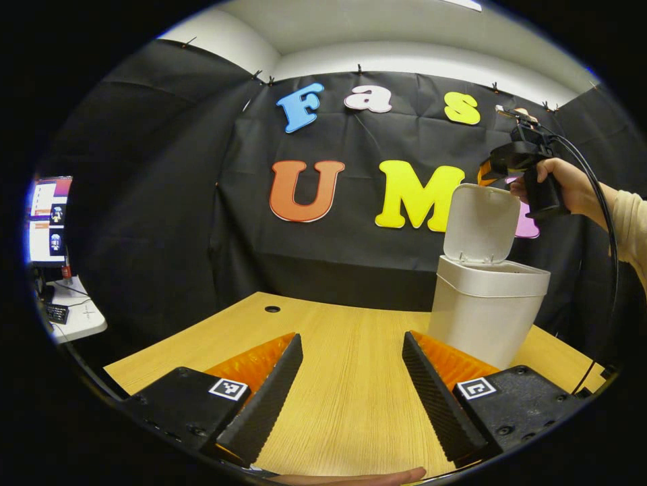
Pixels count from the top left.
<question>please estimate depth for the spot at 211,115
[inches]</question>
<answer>approximately 25.5 in</answer>
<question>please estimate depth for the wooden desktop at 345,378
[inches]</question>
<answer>approximately 12.5 in</answer>
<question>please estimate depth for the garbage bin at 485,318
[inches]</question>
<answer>approximately 9.0 in</answer>
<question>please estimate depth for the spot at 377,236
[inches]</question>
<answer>approximately 28.4 in</answer>
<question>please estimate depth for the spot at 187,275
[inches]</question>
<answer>approximately 28.0 in</answer>
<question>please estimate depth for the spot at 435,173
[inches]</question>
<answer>approximately 26.6 in</answer>
